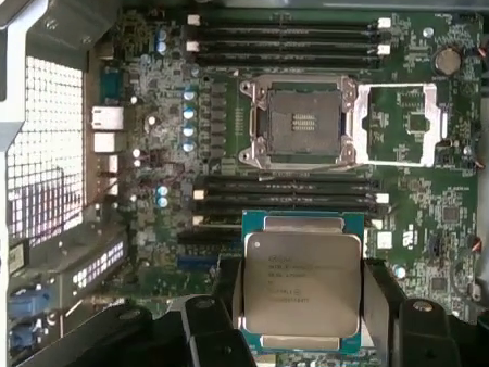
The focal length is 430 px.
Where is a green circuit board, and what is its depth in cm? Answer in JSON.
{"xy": [185, 84], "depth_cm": 34.9}
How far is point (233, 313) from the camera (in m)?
0.120
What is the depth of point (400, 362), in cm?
8.6
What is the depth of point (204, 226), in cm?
34.9
